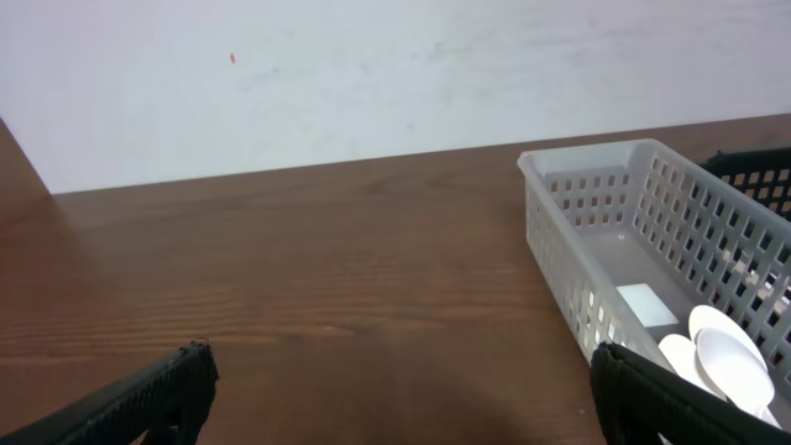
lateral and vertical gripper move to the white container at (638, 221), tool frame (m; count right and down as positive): [0.23, 0.09]
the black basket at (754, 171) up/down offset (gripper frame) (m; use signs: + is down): 0.04
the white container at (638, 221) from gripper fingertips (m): 0.37
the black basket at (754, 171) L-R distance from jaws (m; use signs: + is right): 0.30
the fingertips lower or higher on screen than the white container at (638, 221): lower
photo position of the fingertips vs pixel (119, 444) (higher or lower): higher
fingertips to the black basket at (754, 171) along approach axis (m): 0.25
